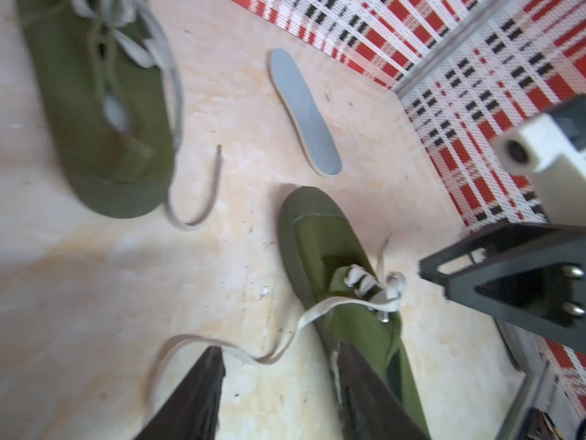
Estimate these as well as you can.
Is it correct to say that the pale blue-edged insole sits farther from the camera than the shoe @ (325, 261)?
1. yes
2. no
1
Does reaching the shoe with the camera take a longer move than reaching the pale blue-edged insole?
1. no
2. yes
1
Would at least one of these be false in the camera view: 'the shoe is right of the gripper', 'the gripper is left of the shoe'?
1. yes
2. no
2
